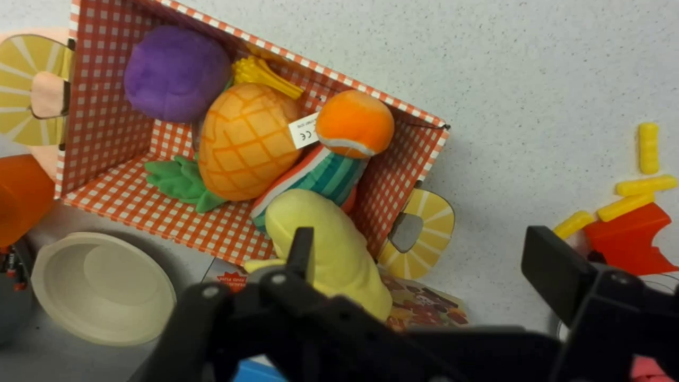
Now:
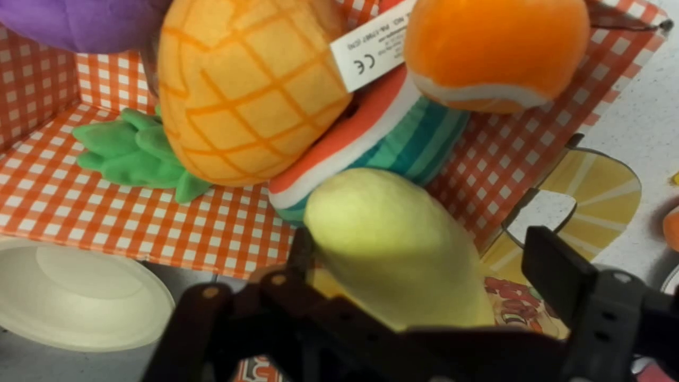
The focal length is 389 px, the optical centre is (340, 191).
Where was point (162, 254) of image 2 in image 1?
[183, 238]
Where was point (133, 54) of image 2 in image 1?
[187, 126]
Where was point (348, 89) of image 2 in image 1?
[296, 147]
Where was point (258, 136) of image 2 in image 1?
[246, 165]
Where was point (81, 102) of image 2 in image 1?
[149, 151]
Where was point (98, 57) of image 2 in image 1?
[166, 126]
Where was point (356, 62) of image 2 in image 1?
[301, 134]
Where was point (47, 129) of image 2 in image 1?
[128, 163]
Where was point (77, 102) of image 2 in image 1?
[146, 151]
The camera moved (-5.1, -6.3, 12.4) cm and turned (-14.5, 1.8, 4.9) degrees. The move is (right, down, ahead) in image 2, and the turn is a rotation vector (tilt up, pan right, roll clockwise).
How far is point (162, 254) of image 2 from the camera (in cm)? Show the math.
Match in image 1: (183, 238)
Lens distortion: small
Without the rotation = (183, 238) rotated by (14.5, -1.8, -4.9) degrees = (169, 153)
Disparity in y = 153 − 254 = -101 px
Pixels from centre = 153 − 191 = -38 px
Depth = (focal length × move down − pixels from centre × move ahead) ÷ disparity = (389 × (-6.3) − (-38) × 12.4) ÷ (-101) = (-2450.7 − (-471.2)) ÷ (-101) = -1979.5 ÷ (-101) = 19.6 cm
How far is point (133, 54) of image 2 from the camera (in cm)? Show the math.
Match in image 1: (187, 126)
Lens distortion: small
Without the rotation = (187, 126) rotated by (14.5, -1.8, -4.9) degrees = (151, 32)
Disparity in y = 32 − 54 = -22 px
Pixels from centre = 32 − 191 = -159 px
Depth = (focal length × move down − pixels from centre × move ahead) ÷ disparity = (389 × (-6.3) − (-159) × 12.4) ÷ (-22) = (-2450.7 − (-1971.6)) ÷ (-22) = -479.1 ÷ (-22) = 21.8 cm
